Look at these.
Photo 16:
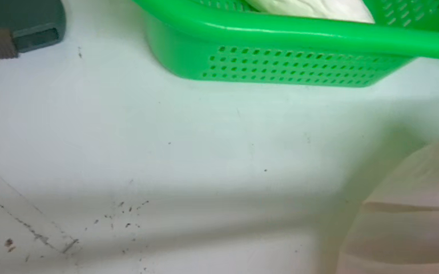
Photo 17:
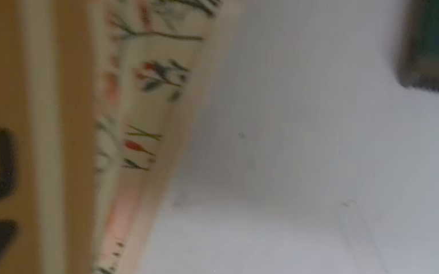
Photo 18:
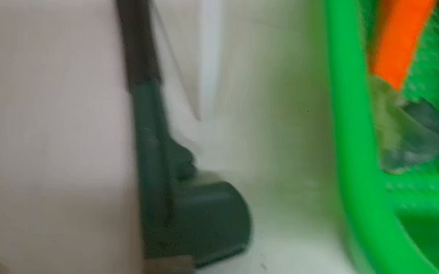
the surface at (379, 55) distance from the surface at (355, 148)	134 mm
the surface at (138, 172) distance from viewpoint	217 mm
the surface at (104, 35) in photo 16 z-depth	290 mm
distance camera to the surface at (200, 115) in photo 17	202 mm
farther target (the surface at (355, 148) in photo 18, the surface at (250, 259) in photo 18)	the surface at (250, 259) in photo 18
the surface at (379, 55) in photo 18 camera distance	248 mm
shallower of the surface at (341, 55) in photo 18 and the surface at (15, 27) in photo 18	the surface at (341, 55) in photo 18
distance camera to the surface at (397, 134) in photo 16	320 mm
